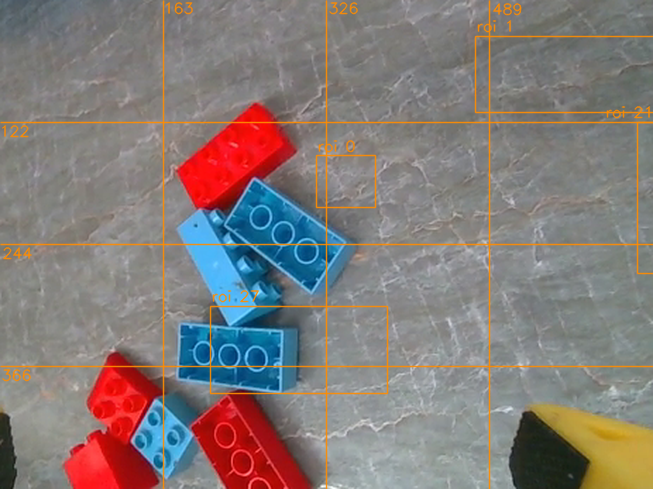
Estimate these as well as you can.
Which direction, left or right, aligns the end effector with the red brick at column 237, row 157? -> left
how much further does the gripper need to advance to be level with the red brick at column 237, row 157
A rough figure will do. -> 22 centimeters
